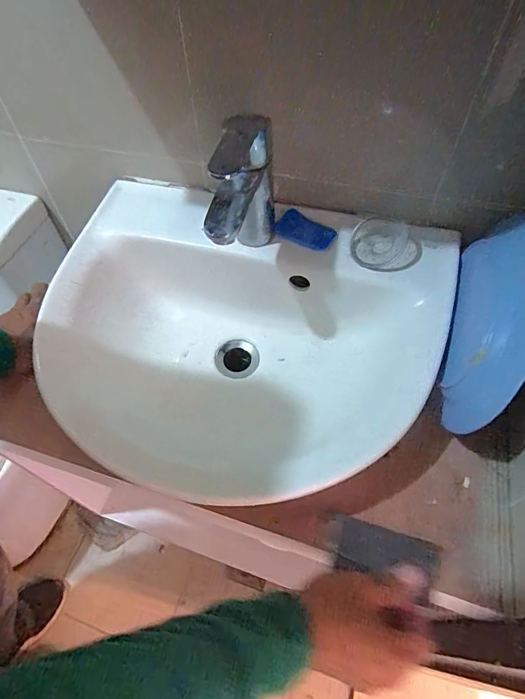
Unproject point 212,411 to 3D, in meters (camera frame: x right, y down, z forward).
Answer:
(-0.063, 0.076, 0.501)

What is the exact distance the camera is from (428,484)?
1.448 ft

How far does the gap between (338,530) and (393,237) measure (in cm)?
34.2

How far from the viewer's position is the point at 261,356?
23.06 inches

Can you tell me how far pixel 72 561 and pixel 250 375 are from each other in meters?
0.840

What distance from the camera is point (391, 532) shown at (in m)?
0.409

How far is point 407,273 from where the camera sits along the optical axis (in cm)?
48.8

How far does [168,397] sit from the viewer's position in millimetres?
507

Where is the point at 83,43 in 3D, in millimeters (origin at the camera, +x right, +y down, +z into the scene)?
(-216, -370, 458)

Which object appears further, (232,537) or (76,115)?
(232,537)

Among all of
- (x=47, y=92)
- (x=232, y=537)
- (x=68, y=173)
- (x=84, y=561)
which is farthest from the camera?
(x=84, y=561)

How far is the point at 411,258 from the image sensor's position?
492mm

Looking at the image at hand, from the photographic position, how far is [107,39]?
0.442 meters

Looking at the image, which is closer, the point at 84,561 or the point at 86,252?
the point at 86,252

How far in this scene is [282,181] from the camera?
0.528 m

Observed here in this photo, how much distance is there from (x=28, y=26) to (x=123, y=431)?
50.6 cm

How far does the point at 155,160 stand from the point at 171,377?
12.31 inches

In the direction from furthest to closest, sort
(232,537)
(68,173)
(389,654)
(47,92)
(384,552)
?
(232,537)
(68,173)
(47,92)
(384,552)
(389,654)

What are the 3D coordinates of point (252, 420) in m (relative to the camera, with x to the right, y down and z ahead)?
(-0.013, 0.084, 0.489)

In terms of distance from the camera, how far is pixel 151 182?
22.93 inches

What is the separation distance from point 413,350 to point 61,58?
0.564 m

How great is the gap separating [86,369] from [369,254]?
0.371 m

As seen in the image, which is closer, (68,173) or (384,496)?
(384,496)
